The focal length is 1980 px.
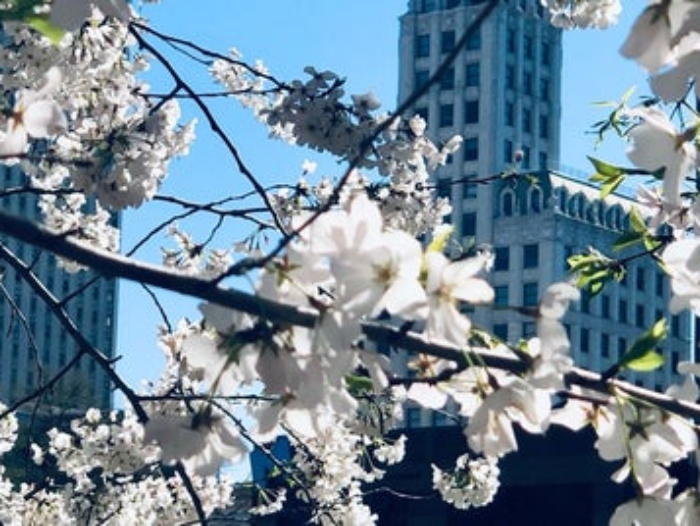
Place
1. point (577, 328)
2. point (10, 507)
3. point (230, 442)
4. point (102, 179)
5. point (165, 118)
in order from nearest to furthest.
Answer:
point (230, 442) → point (102, 179) → point (165, 118) → point (10, 507) → point (577, 328)

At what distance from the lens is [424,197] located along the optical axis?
6688mm

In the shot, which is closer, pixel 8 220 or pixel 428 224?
pixel 8 220

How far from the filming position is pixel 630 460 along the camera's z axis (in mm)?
2435

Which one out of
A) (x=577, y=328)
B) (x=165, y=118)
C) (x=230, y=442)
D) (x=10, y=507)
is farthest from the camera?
(x=577, y=328)

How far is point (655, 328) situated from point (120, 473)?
17.1ft

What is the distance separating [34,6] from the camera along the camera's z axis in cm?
254

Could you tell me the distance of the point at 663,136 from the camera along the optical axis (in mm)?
2623

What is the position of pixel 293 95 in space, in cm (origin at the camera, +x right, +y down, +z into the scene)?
(-18, -53, 628)

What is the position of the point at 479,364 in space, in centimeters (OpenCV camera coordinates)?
(15, 11, 222)

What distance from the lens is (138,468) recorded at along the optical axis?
7193 millimetres

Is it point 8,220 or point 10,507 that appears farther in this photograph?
point 10,507

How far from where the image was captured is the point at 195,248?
6.44 metres

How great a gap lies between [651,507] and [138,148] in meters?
2.26

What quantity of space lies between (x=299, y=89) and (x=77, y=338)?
8.09ft

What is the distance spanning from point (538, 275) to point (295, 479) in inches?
2966

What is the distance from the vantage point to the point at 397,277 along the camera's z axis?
2.06 m

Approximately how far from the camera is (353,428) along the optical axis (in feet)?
24.1

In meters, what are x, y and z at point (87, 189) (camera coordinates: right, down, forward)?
(-0.60, -0.17, 4.51)

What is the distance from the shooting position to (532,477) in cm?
3858

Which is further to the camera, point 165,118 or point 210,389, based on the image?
point 165,118

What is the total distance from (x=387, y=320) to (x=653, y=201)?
1473 millimetres

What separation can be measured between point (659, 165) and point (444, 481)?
6.40 m
